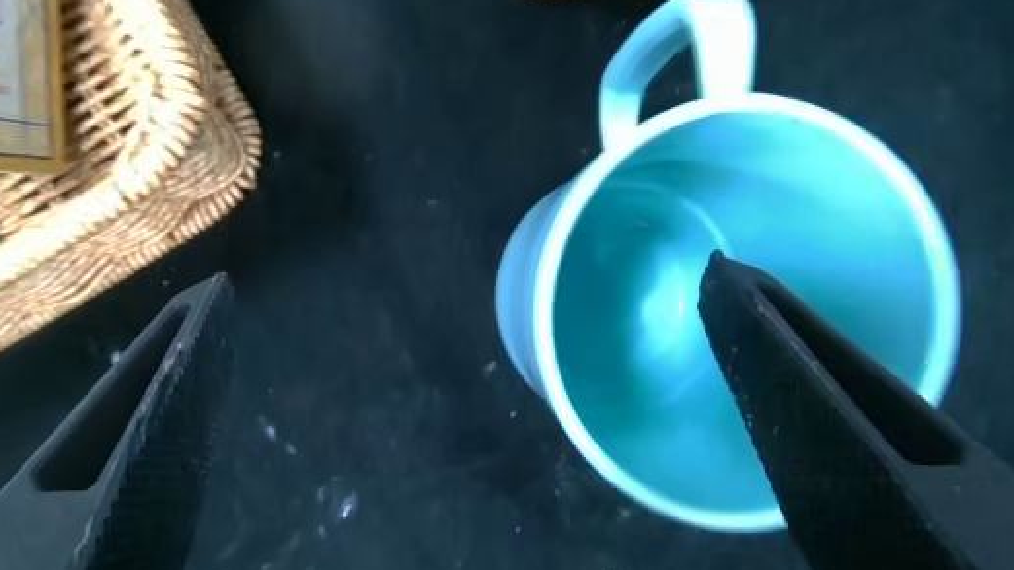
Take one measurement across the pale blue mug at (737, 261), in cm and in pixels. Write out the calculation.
True size ≈ 8.0 cm
Edges: (565, 429), (870, 134)
Apparent size = √((870 − 565)² + (429 − 134)²) = 424 px
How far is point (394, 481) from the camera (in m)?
0.212
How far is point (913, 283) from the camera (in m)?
0.121
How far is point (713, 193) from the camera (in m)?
0.172
